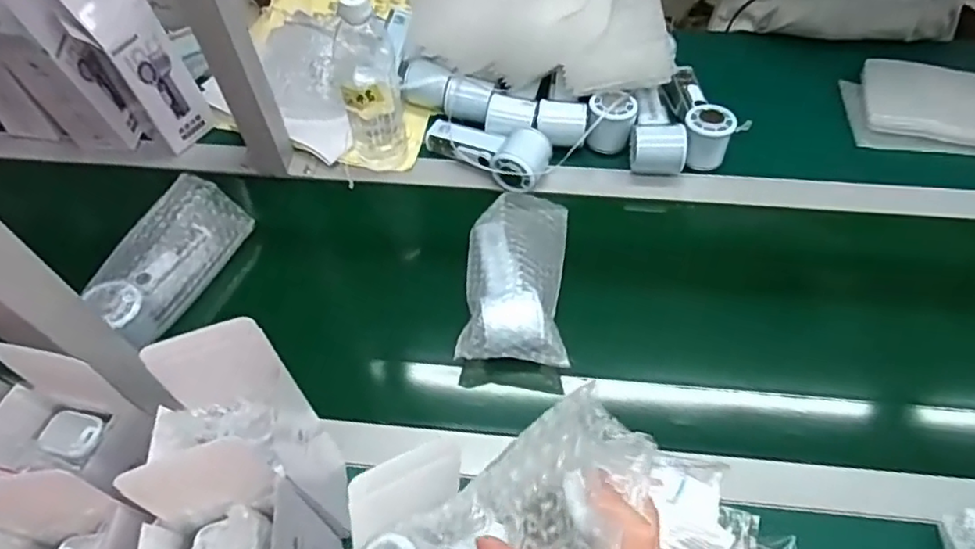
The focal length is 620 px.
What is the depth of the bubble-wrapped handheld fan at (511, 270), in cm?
65.1
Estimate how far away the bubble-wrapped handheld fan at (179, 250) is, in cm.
66.2
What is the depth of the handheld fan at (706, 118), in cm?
77.0
